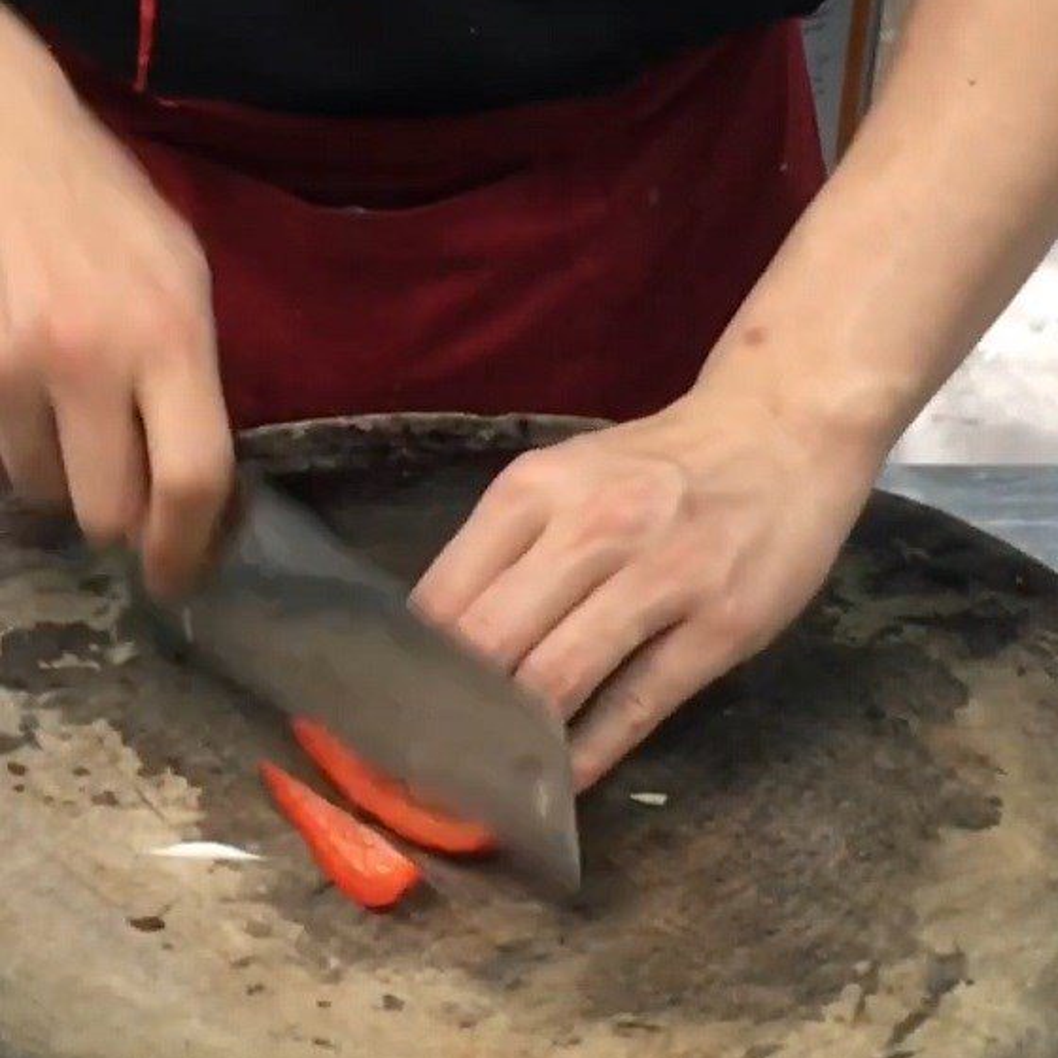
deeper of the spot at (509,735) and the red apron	The red apron
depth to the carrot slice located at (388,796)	4.6 ft
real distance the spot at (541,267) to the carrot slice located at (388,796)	1.1 ft
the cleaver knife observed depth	4.6 ft
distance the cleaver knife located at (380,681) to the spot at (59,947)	0.6 ft
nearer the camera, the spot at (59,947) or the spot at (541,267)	The spot at (59,947)
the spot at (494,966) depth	4.4 ft
